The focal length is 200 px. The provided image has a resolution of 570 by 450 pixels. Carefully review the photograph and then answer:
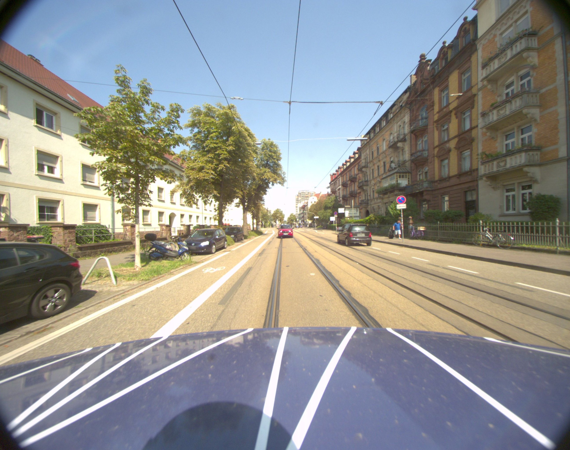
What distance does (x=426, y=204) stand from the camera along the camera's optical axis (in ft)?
79.2

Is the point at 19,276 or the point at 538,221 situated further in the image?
the point at 538,221

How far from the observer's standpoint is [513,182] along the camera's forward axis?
14.6m

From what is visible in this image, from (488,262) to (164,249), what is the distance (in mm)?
13457

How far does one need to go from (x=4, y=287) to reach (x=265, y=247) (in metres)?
11.7

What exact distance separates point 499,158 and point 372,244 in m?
11.8

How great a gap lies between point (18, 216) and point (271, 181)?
66.3 ft

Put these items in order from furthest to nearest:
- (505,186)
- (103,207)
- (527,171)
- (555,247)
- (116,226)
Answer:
(116,226), (103,207), (505,186), (527,171), (555,247)

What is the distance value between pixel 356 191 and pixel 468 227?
114ft

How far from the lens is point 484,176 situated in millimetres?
15755

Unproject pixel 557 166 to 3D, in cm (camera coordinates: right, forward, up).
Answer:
(1652, 1218, 371)

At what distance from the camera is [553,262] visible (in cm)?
698

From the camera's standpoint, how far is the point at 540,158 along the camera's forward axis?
1296 cm

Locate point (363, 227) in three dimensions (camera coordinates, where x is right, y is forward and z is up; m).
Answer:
(5.17, 13.33, -0.03)

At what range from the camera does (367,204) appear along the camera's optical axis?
39415 mm

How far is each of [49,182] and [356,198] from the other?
4660cm

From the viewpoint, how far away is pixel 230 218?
56.7 metres

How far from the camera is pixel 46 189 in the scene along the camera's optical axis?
12.9 m

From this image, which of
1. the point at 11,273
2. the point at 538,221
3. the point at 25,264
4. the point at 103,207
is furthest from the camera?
the point at 103,207

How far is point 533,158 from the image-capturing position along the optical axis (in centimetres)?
1308

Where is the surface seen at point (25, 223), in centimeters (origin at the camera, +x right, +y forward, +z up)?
(-1534, 1177, 23)

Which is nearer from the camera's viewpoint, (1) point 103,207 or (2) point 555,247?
(2) point 555,247

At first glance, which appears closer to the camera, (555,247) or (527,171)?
(555,247)
